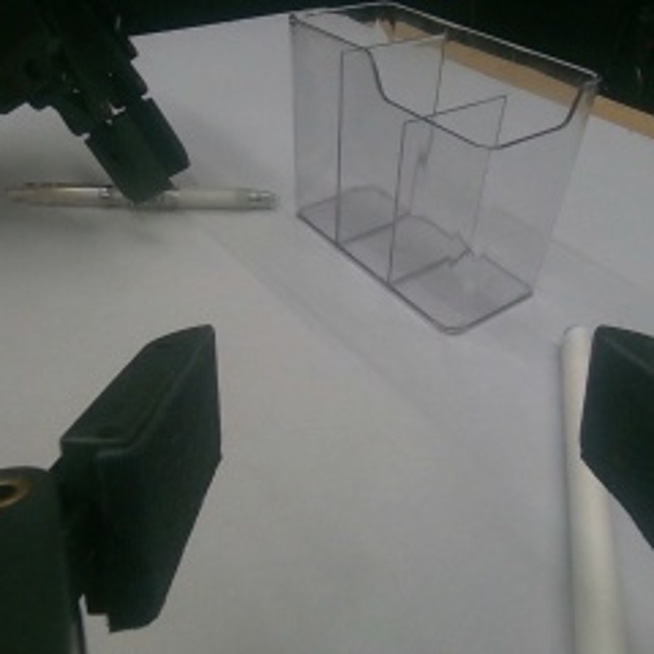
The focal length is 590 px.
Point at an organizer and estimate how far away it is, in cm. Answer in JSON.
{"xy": [437, 203], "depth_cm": 22.8}
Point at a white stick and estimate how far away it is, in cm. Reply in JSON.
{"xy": [595, 611], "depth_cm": 16.4}
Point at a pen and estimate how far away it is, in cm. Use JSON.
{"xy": [55, 194], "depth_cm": 32.3}
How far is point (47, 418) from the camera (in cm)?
21.4
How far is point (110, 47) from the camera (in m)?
0.291
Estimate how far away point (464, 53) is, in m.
0.266
